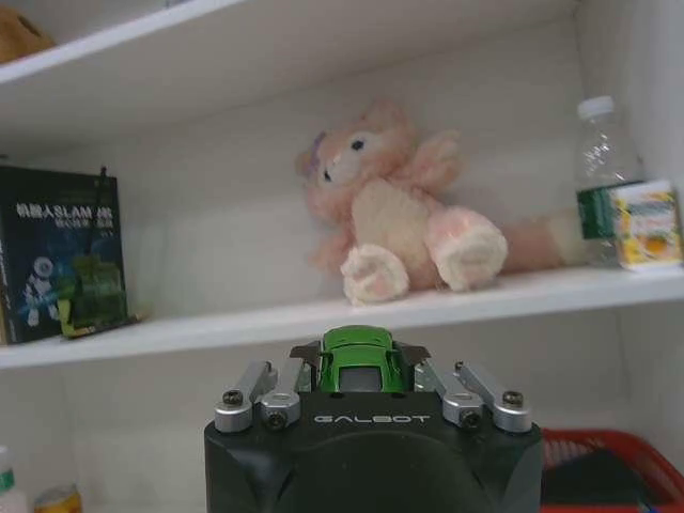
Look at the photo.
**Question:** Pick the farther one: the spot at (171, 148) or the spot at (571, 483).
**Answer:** the spot at (171, 148)

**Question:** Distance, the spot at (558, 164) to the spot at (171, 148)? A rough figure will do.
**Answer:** 0.60 m

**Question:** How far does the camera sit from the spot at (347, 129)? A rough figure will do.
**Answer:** 0.55 m

